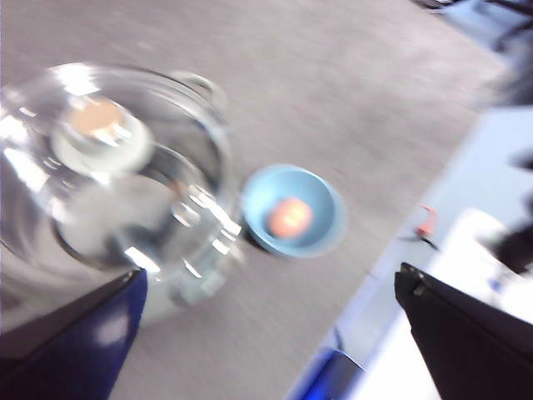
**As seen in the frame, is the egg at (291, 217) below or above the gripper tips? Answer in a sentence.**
In the frame, the egg at (291, 217) is above the gripper tips.

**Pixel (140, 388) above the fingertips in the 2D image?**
No.

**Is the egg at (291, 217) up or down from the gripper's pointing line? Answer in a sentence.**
For pointing at the egg at (291, 217), the required vertical shift in the gripper's own frame is down.

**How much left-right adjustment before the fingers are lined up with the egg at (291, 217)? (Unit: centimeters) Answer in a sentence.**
The arm's lateral step to align the jaws with the egg at (291, 217) is 2.4 centimeters right.

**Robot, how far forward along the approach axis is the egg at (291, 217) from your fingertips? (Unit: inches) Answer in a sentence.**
In the pointing direction, the distance still to close between the jaws and the egg at (291, 217) is 12.4 inches.

